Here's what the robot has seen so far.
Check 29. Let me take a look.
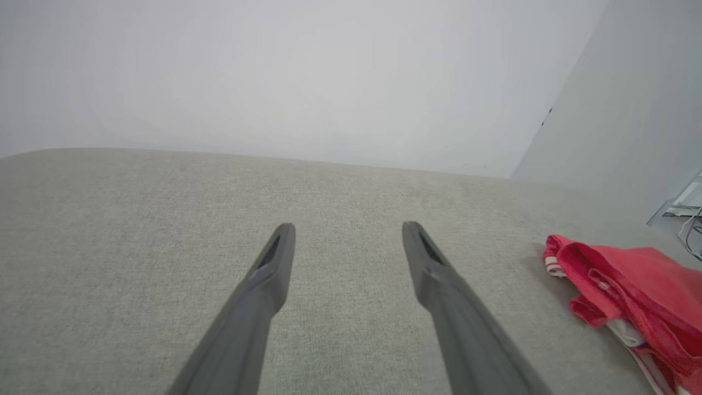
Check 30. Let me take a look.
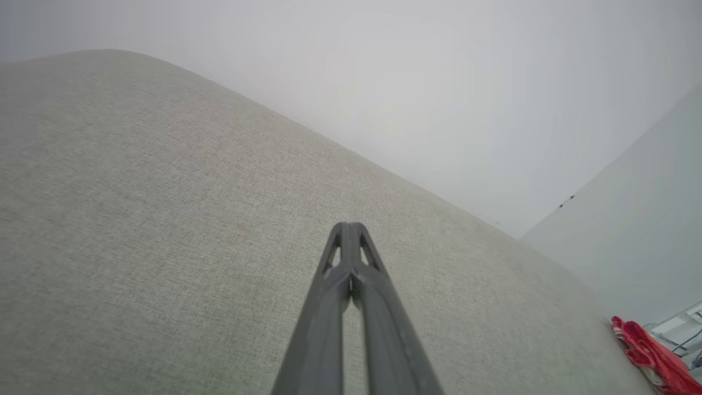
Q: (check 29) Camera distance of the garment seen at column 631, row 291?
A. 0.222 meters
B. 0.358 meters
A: A
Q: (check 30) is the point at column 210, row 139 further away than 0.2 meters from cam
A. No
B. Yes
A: B
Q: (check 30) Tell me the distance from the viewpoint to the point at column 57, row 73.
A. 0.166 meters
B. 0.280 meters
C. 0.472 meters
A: B
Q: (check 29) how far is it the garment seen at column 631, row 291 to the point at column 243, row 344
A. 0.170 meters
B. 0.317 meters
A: B
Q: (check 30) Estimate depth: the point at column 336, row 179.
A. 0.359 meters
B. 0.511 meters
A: A
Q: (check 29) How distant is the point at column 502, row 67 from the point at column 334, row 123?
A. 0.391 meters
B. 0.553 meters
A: A
